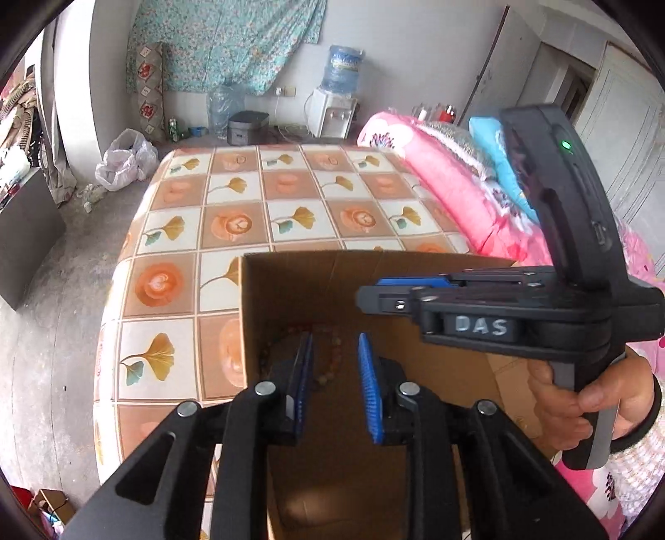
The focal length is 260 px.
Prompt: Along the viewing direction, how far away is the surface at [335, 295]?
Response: 23.2 cm

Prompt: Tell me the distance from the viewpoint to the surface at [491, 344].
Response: 8.7 cm

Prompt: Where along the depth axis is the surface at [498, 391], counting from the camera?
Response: 25.8 cm

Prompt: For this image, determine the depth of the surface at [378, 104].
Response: 166.8 cm

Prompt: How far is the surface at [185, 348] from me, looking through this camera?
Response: 22.0 cm

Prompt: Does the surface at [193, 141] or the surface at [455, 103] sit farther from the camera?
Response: The surface at [455, 103]

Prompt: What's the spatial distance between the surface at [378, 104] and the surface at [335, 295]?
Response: 204.6 cm

